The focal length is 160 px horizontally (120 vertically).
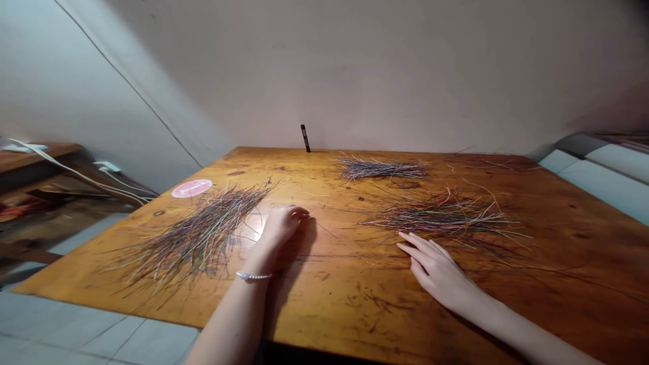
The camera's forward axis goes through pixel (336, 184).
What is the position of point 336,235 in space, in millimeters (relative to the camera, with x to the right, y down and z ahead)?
(0, 144, 340)

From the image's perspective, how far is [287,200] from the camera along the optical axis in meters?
0.439

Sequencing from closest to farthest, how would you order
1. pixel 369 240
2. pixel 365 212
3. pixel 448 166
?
pixel 369 240 < pixel 365 212 < pixel 448 166

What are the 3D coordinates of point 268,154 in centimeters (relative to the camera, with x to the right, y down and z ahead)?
(-28.6, -17.1, 67.7)

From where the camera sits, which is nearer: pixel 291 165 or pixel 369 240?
pixel 369 240

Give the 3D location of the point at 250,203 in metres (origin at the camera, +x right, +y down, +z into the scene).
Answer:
(-0.228, 0.068, 0.426)

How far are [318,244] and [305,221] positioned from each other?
78 mm

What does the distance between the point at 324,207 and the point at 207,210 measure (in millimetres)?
293

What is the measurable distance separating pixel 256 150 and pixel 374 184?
1.833 feet

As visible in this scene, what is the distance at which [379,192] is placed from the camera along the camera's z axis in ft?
1.481

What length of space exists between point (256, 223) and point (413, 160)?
0.566m

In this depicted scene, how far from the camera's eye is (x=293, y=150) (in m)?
0.694

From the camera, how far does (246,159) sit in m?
0.637

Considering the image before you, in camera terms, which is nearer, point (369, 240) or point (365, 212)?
point (369, 240)

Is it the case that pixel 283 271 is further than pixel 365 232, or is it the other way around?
pixel 365 232

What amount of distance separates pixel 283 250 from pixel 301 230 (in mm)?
60

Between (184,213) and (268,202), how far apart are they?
205mm

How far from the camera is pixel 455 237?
325mm

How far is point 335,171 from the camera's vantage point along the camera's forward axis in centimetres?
55.0

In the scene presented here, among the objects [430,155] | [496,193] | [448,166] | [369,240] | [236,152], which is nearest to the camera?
[369,240]

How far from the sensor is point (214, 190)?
47.9cm

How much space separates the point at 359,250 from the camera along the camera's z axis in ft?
1.025

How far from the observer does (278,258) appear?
301mm
